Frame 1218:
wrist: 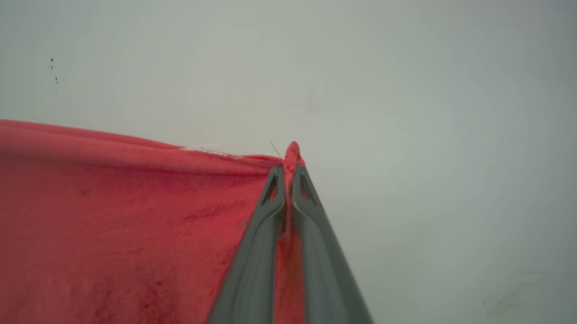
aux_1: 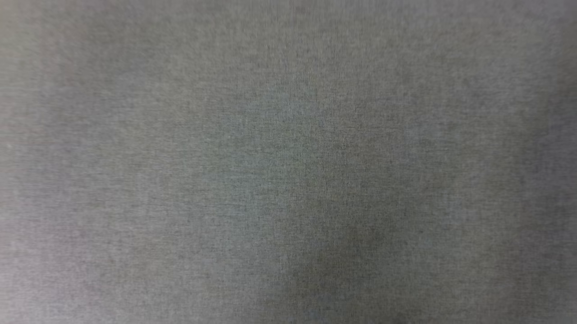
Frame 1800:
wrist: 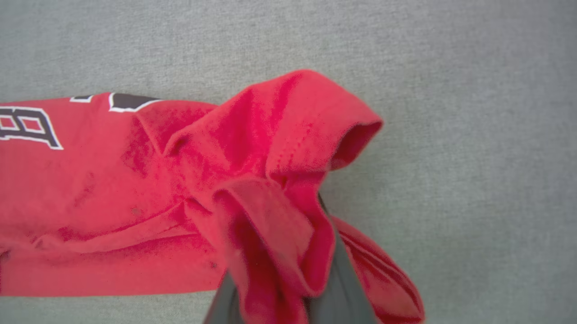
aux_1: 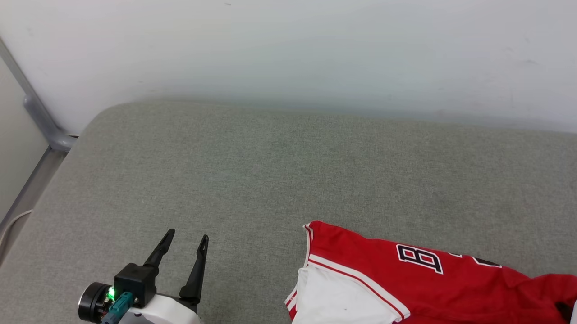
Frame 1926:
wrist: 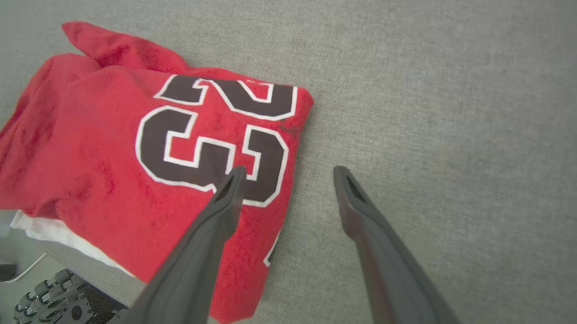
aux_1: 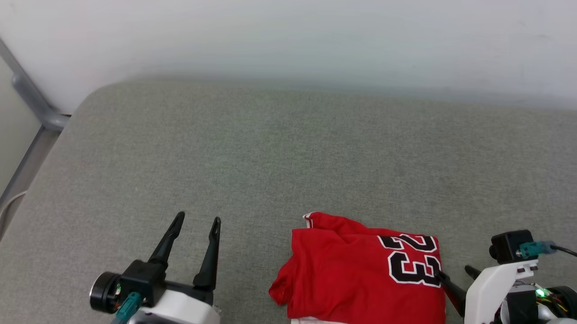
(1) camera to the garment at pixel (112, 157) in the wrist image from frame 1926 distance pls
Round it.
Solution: 14 cm.
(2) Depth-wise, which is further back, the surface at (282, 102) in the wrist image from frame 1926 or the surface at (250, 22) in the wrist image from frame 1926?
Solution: The surface at (250, 22) in the wrist image from frame 1926.
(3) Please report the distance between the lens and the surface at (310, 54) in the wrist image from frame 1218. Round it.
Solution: About 28 cm.
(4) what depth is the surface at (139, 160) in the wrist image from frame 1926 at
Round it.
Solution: About 12 cm from the camera.
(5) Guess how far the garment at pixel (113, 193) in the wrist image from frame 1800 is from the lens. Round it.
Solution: The camera is 14 cm from the garment at pixel (113, 193) in the wrist image from frame 1800.
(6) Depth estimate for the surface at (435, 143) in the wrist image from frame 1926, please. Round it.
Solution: About 14 cm.
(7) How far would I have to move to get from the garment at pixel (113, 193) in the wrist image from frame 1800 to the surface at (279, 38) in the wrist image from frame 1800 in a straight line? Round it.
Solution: Around 15 cm, point to point.
